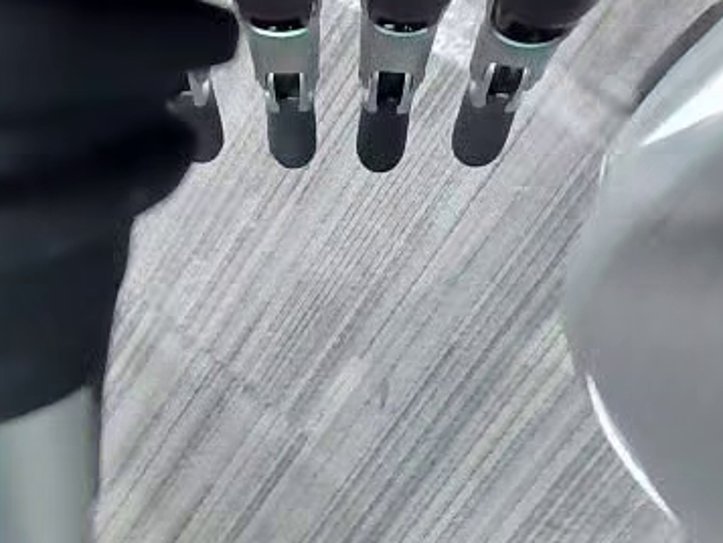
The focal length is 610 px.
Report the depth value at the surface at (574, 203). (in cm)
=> 55.4
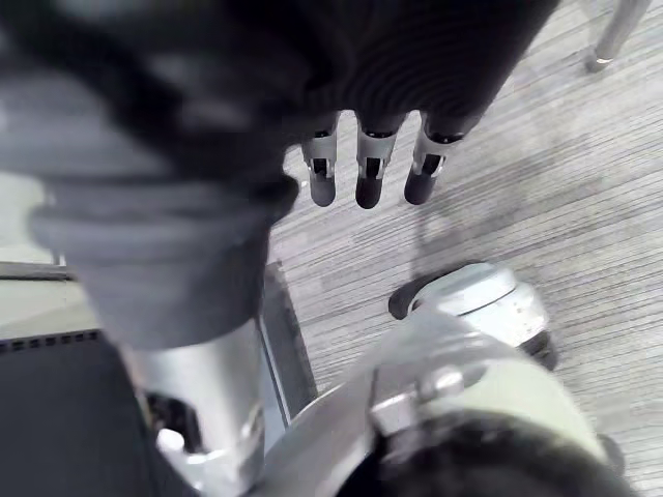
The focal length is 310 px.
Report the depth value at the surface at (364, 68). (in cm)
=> 6.5
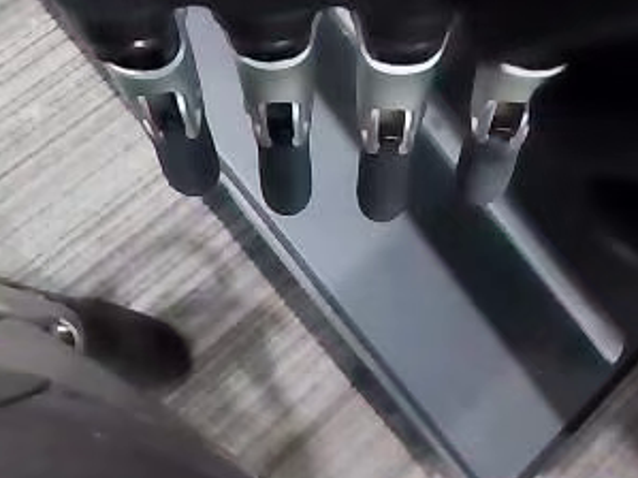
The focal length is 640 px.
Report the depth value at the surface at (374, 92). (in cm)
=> 14.1
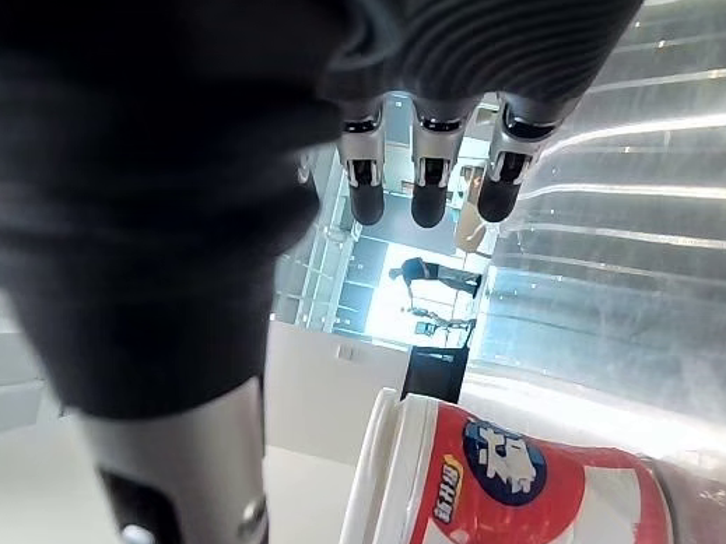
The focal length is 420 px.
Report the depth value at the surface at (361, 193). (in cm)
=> 17.6
